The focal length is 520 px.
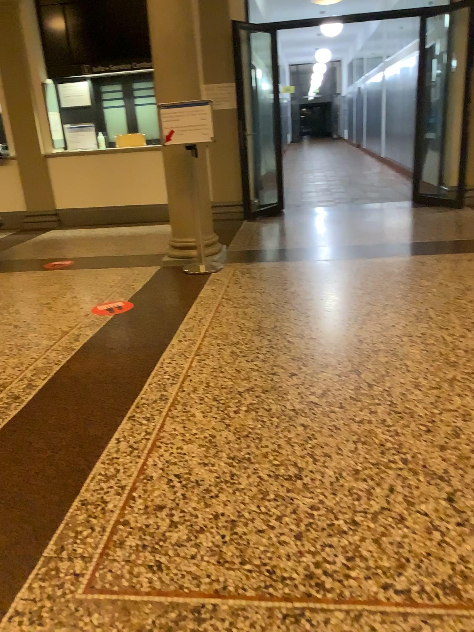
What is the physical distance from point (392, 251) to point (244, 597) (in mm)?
3678

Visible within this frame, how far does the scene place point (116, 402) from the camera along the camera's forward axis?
2.40 metres

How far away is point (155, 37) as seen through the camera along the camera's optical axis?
167 inches

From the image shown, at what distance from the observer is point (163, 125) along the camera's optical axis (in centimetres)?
425

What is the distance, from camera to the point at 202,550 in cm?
153

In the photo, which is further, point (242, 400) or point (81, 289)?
point (81, 289)

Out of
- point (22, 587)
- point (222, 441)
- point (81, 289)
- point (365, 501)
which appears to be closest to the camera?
point (22, 587)

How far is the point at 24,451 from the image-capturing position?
2074 mm

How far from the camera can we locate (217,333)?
3117 millimetres

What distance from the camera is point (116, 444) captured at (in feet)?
6.82

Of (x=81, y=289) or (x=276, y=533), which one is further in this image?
(x=81, y=289)

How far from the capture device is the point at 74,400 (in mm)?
2449

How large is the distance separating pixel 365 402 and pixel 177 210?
2.92 metres

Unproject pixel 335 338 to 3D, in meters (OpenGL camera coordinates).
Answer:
(0.56, -0.16, -2.93)

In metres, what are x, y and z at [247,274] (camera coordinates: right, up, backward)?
(0.09, 0.28, -4.25)

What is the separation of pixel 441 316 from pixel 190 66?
293 cm

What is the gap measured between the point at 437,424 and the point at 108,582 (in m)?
1.32

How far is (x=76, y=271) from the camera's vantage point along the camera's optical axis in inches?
187

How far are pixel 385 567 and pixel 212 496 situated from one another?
589 millimetres

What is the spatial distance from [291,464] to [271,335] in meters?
1.21

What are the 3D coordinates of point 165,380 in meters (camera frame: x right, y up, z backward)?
(-0.35, -0.35, -2.58)

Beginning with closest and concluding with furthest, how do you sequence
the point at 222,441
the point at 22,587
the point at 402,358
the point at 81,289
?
the point at 22,587, the point at 222,441, the point at 402,358, the point at 81,289

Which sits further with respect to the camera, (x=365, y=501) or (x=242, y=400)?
(x=242, y=400)
